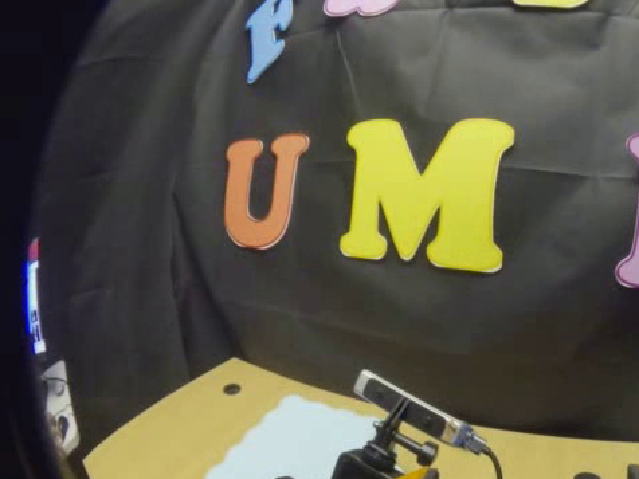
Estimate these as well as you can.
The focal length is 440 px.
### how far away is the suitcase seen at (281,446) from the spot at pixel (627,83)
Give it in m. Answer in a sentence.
The actual distance between the spot at pixel (627,83) and the suitcase seen at (281,446) is close to 1.01 metres.

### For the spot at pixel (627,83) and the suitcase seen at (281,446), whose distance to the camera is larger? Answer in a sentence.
Of the two, the spot at pixel (627,83) and the suitcase seen at (281,446), the farther is the suitcase seen at (281,446).

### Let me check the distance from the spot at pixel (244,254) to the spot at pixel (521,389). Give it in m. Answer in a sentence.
Measured point to point, the spot at pixel (244,254) and the spot at pixel (521,389) are 0.78 metres apart.

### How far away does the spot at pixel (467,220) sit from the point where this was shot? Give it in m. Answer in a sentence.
The estimated depth of the spot at pixel (467,220) from the camera is 0.74 metres.

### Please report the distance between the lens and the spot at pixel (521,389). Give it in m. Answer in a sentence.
Relative to the camera, the spot at pixel (521,389) sits at a depth of 0.70 metres.

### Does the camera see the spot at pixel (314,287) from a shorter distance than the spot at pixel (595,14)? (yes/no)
no

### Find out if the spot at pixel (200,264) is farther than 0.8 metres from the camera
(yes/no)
yes

